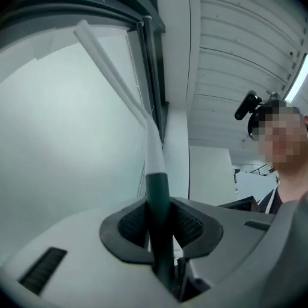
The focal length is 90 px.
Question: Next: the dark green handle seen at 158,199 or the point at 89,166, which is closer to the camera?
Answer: The dark green handle seen at 158,199.

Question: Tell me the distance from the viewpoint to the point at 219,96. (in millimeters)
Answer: About 1125 mm.

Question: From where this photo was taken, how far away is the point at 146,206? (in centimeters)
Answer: About 8.7 cm.

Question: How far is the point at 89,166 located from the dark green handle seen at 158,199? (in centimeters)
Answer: About 23.7 cm.

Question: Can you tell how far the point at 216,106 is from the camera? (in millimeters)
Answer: About 1299 mm.

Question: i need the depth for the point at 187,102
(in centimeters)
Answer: About 119.9 cm.

